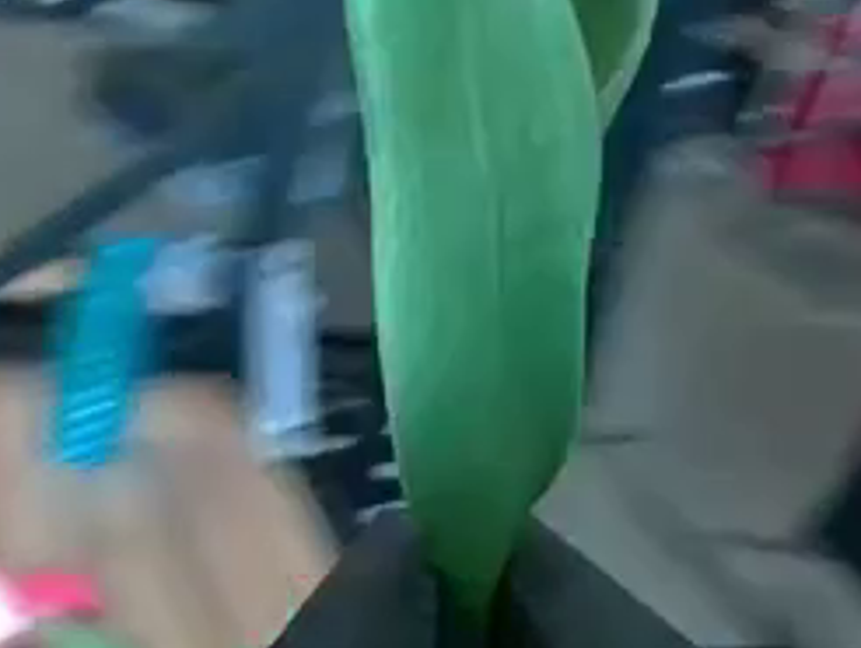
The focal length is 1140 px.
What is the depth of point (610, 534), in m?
2.528
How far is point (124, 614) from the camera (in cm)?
58.7
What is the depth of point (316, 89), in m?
0.752
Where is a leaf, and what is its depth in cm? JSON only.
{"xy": [477, 103], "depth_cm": 8.9}
